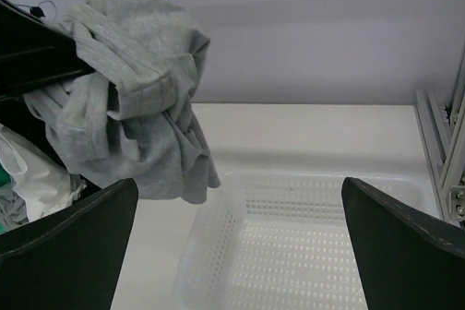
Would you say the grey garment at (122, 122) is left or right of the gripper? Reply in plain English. The grey garment at (122, 122)? left.
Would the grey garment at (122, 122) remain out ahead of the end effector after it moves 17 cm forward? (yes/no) no
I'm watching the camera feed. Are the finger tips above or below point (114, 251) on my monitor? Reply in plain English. The finger tips appear above point (114, 251) in the shot.
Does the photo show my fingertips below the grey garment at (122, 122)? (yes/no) Yes.
